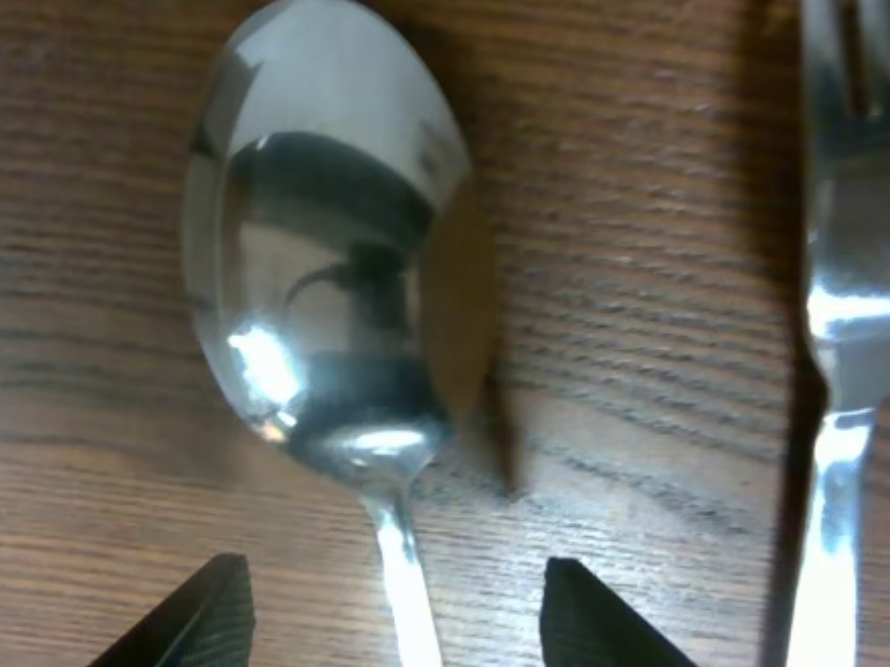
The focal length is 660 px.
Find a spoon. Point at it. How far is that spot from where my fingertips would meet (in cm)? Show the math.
Where the fingertips would meet: pixel (387, 588), depth: about 9.5 cm
Spoon: pixel (338, 251), depth: about 8.1 cm
Ahead = object depth - fingertip depth = 8.1 - 9.5 = -1.4 cm
Right of the fingertips: about -0.6 cm
Down from the fingertips: about -4.7 cm
Distance = sqrt(ahead^2 + right^2 + down^2) = sqrt((-1.4)^2 + (-0.6)^2 + (-4.7)^2) = 4.9 cm
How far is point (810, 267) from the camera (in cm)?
8.3
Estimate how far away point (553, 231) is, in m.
0.096
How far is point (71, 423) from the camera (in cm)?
10.7
